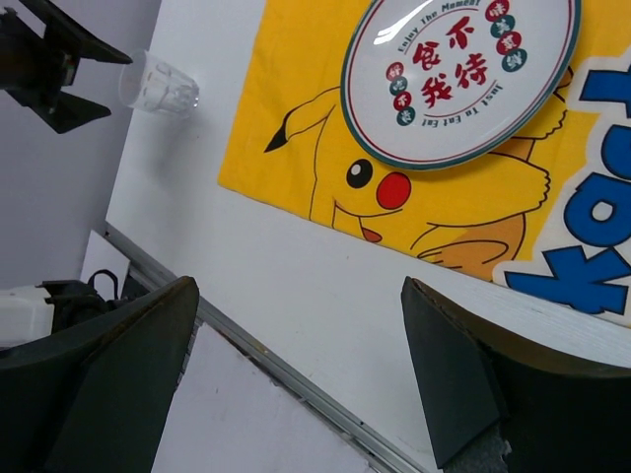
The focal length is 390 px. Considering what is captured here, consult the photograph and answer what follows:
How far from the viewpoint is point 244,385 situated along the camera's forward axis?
45.7 cm

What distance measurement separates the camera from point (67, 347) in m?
0.077

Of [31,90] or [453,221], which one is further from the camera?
[31,90]

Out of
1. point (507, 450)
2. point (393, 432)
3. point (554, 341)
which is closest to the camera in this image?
point (507, 450)

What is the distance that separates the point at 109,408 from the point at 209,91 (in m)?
0.566

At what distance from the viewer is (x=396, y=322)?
344 mm

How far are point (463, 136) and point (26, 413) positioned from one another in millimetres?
325

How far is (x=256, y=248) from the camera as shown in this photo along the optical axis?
0.472m

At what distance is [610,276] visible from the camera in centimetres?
24.9

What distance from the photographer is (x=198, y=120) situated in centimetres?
58.6

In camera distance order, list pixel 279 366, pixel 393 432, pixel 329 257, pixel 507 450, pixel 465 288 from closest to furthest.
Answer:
pixel 507 450
pixel 465 288
pixel 393 432
pixel 329 257
pixel 279 366

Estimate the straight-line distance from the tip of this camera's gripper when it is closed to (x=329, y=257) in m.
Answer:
0.251

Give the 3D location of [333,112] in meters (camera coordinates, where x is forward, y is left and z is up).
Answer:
(0.414, -0.019, 0.139)

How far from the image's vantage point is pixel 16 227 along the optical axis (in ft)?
2.306

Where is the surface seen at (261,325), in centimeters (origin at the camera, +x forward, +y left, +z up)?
(45.4, 6.4, -9.8)

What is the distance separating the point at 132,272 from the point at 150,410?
63.0cm

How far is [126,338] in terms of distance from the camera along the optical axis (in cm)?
9.2

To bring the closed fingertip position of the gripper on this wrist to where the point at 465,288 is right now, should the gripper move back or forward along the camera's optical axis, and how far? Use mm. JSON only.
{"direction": "forward", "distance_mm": 159}

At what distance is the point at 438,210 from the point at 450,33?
0.510 feet

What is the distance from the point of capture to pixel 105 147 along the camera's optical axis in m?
0.769

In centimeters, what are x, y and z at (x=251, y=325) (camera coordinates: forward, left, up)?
(46.5, 7.7, -10.0)

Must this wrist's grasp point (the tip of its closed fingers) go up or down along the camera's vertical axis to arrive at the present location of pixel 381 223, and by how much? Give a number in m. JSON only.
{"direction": "up", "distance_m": 0.035}

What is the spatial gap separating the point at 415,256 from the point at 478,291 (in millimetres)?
60

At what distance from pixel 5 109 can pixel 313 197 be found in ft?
1.943

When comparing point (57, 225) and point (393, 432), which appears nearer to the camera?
point (393, 432)

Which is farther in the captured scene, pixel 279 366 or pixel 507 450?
pixel 279 366

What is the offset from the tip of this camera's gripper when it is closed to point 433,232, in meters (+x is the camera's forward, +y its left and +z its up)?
(0.180, -0.107, 0.025)
